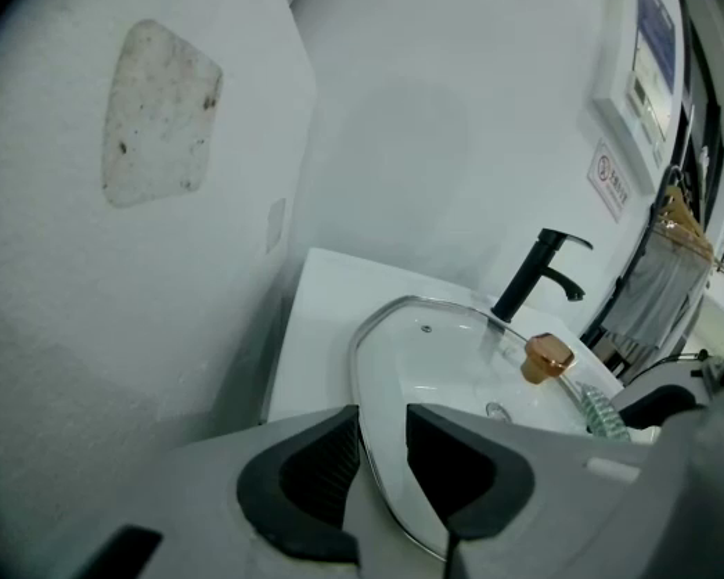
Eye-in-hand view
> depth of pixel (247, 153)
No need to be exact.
12 cm.
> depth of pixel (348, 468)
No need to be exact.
9 cm.
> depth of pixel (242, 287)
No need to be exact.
18 cm.
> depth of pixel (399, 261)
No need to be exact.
37 cm.
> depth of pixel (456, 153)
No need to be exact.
29 cm.
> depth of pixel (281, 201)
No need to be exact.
24 cm.
